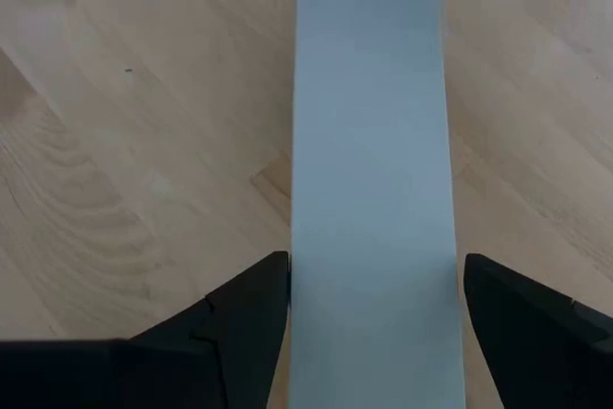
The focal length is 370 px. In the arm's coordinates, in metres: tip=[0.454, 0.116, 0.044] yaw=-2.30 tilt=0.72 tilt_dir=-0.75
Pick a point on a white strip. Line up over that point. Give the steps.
White strip: pixel (377, 345)
Where the gripper would land: (373, 268)
Error right in the image ≈ 0.000 m
Error up in the image ≈ -0.021 m
Image right, in the arm's axes = (cos(yaw), sin(yaw)) = (cos(-2.30), sin(-2.30)) = (-0.666, -0.746)
Image up, in the arm's axes = (-sin(yaw), cos(yaw)) = (0.746, -0.666)
Move = error right * image right + error up * image up = 0.000 * (-0.666, -0.746) + (-0.021) * (0.746, -0.666) = (-0.016, 0.014) m
Target = tip + move = (0.454, 0.116) + (-0.016, 0.014) = (0.438, 0.130) m
Length of the move = sqrt((-0.016)^2 + 0.014^2) = 0.021 m
Lined up to begin with (within 0.02 m)? 0.021 >= 0.02, so no
